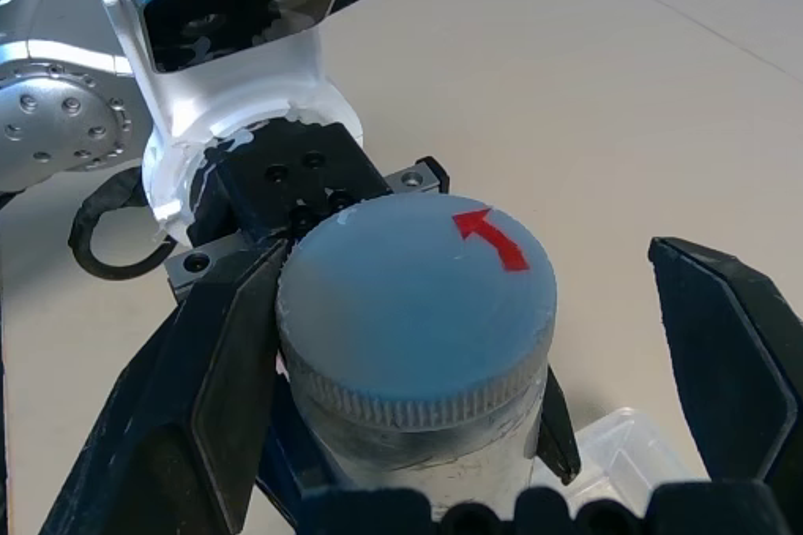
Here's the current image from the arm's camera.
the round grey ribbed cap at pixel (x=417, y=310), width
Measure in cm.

4.9

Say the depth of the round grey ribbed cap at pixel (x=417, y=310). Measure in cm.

11.0

